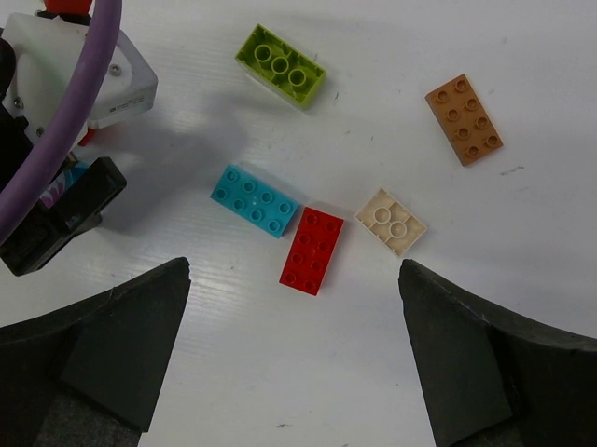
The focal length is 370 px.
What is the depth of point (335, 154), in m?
0.29
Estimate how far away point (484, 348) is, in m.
0.08
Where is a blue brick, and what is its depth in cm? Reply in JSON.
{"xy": [239, 191], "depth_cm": 28.4}
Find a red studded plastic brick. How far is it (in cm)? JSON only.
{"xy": [318, 232], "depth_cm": 28.2}
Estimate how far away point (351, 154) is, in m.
0.29
